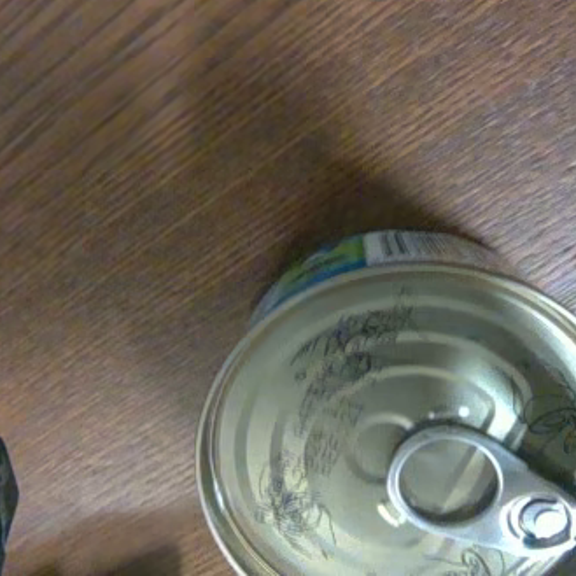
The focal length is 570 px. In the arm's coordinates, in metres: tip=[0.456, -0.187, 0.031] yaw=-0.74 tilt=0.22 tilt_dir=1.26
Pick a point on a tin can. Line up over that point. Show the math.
Tin can: at (421, 393)
Going straight down, the gripper lands at: (303, 451)
Gap right in the image ≈ 0.020 m
Gap up in the image ≈ 0.013 m
Image right, in the arm's axes = (cos(yaw), sin(yaw)) = (cos(-0.74), sin(-0.74)) = (0.738, -0.674)
Image up, in the arm's axes = (-sin(yaw), cos(yaw)) = (0.674, 0.738)
Move = gap right × image right + gap up × image up = 0.020 × (0.738, -0.674) + 0.013 × (0.674, 0.738) = (0.024, -0.004) m
Goal = tip + move = (0.456, -0.187) + (0.024, -0.004) = (0.480, -0.191) m
Distance to move = √(0.024² + (-0.004)²) = 0.024 m
Lined up before moving (within 0.02 m)? 0.024 ≥ 0.02, so no
